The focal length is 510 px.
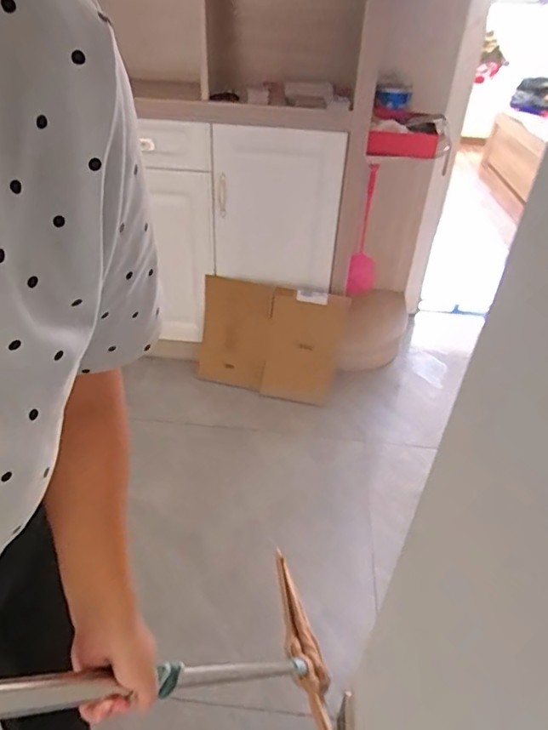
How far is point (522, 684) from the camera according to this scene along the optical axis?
553mm

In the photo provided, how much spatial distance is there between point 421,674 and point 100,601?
0.441 m

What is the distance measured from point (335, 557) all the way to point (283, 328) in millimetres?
821

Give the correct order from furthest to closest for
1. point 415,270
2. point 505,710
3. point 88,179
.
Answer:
1. point 415,270
2. point 505,710
3. point 88,179

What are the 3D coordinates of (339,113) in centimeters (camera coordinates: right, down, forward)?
(19.0, -73.3, 149.4)

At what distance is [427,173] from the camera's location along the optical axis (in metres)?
1.936

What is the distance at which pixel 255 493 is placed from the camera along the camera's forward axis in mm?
1556

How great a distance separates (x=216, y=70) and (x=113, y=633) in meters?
1.509

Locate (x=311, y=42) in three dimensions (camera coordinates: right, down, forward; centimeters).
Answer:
(10.5, -91.6, 145.7)

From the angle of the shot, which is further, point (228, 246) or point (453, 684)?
point (228, 246)

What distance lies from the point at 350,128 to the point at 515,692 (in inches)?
54.98

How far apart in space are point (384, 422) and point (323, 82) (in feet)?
3.604

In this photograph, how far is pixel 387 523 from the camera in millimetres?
1444

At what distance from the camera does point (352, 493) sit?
1557mm

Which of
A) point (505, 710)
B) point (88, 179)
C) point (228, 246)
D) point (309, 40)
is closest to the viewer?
point (88, 179)

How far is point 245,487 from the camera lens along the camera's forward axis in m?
1.568

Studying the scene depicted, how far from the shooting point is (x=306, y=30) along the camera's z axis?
145.1 centimetres

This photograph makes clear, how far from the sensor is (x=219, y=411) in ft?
6.025

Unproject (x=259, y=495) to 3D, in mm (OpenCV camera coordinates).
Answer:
(-43, 396, 1554)

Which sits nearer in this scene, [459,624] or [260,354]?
[459,624]

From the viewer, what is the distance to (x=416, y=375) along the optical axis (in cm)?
224.8

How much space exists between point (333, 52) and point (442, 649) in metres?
1.453

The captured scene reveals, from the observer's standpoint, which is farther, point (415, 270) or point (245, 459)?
point (415, 270)
